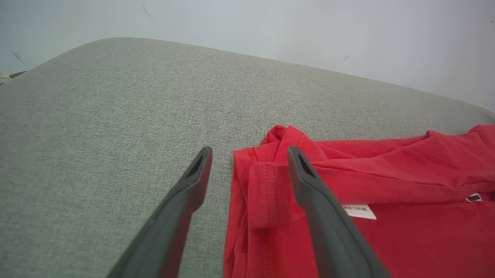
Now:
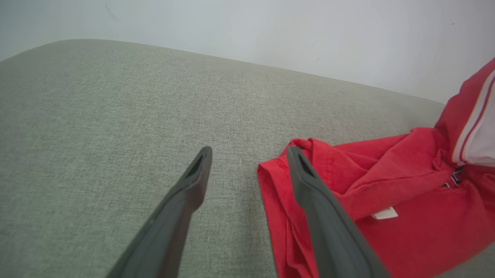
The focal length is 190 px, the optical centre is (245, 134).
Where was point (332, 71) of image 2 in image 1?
[360, 70]
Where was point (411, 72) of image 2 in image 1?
[444, 72]
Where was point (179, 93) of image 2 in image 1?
[220, 89]
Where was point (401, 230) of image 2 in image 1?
[442, 225]
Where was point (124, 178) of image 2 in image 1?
[181, 163]
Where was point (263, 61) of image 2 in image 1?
[290, 59]
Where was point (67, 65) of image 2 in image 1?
[117, 61]
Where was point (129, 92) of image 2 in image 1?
[176, 87]
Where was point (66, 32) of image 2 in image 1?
[106, 31]
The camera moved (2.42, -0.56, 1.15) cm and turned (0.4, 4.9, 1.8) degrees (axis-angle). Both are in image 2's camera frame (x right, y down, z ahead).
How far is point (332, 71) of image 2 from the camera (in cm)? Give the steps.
Match in image 1: (360, 70)
Lens distortion: small
With the camera's turn undone = (360, 70) rotated by (-0.4, -4.9, -1.8) degrees = (337, 71)
Parallax in x = 337 - 332 = 5 px, too small to triangulate
Depth by eye ≈ 57.8 cm
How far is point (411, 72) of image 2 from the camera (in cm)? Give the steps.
Match in image 1: (444, 72)
Lens distortion: too large to triangulate
Depth by eye ≈ 59.5 cm
